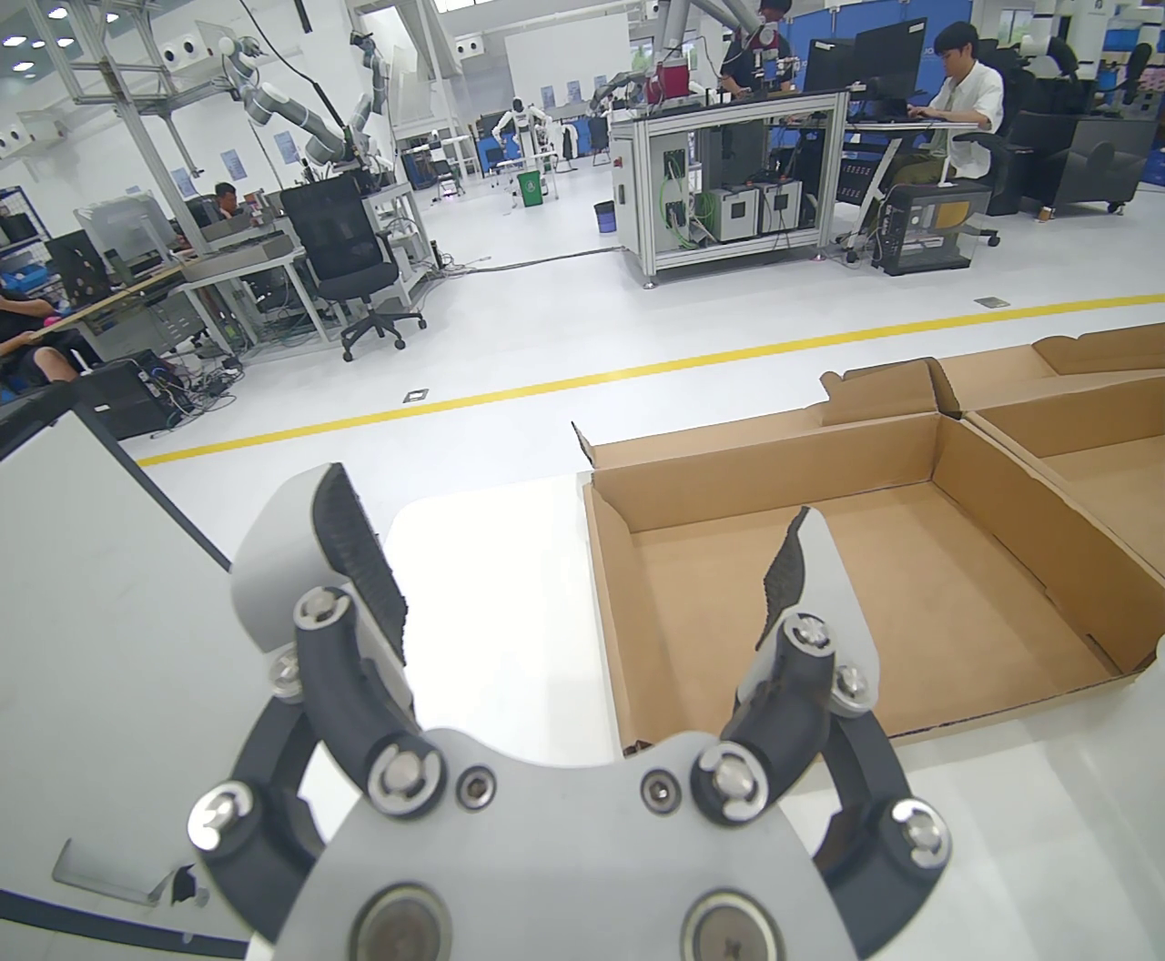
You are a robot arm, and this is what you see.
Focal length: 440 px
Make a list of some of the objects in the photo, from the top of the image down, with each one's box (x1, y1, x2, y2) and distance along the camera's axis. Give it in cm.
- whiteboard: [505, 14, 632, 107]; 497.6 cm
- black computer monitor: [854, 18, 927, 100]; 216.0 cm
- black computer monitor: [804, 38, 856, 92]; 252.5 cm
- white desk: [843, 119, 980, 251]; 261.1 cm
- black office chair: [954, 131, 1012, 247]; 268.7 cm
- white desk: [495, 151, 560, 209]; 611.9 cm
- green trash bin: [518, 170, 543, 207]; 562.0 cm
- black office chair: [281, 176, 427, 361]; 288.0 cm
- black computer tower: [875, 180, 991, 276]; 245.3 cm
- blue trash bin: [594, 201, 617, 234]; 407.5 cm
- black computer tower: [75, 351, 191, 440]; 266.2 cm
- open cardboard box: [580, 360, 1165, 746]; 30.0 cm

